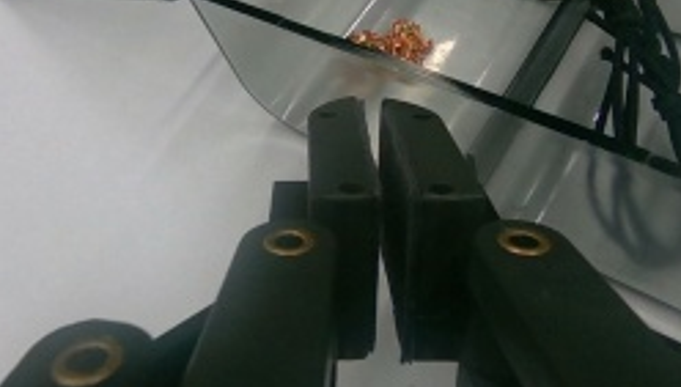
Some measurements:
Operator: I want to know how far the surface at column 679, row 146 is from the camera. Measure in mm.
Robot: around 113mm
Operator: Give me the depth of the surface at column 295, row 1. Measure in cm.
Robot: around 14.6cm
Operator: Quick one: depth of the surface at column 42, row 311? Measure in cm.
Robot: around 13.9cm
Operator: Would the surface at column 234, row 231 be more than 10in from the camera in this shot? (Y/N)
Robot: N
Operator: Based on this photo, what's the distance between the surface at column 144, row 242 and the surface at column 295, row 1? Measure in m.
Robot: around 0.070m
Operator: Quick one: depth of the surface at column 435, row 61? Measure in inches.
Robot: around 5.7in
